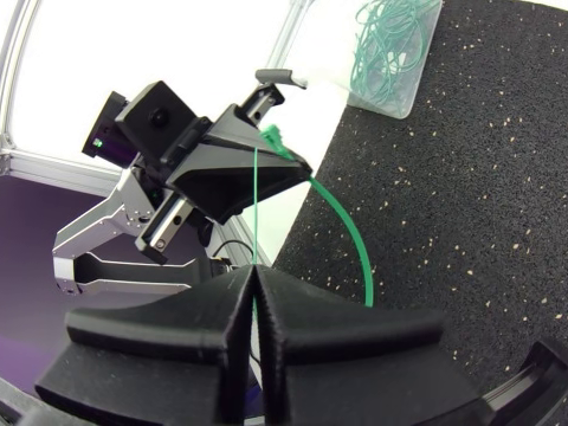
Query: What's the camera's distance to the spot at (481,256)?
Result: 22.5 centimeters.
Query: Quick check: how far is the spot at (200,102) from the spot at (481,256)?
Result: 73.3 centimeters.
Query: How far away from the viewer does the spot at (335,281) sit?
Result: 39.8 centimeters.
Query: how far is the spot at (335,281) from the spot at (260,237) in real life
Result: 26.6 centimeters.
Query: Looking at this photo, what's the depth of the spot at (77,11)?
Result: 38.9 centimeters.
